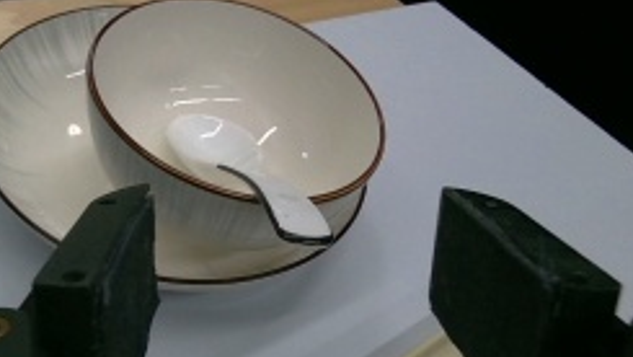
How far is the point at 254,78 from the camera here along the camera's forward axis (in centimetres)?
25.3

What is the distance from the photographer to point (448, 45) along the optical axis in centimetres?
47.1

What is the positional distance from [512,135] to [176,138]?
0.833 ft

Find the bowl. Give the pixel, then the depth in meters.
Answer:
(233, 104), 0.254 meters

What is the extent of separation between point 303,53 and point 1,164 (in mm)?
136

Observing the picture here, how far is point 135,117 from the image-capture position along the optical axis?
23.2 cm

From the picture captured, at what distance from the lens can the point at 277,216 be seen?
0.16 metres

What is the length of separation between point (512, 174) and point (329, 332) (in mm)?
189

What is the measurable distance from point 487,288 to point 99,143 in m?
0.15

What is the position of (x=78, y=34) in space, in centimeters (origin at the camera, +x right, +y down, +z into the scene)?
(-12.3, -7.5, 28.3)

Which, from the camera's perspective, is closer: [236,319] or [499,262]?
[499,262]

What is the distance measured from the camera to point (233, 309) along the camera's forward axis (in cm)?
23.1

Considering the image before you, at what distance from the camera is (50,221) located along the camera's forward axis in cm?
21.3

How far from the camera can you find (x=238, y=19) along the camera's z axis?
0.823ft

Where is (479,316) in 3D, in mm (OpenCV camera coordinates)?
(26, 22, 92)

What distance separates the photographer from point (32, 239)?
218mm

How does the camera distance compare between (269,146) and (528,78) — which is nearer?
(269,146)

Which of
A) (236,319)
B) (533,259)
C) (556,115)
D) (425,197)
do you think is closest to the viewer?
(533,259)
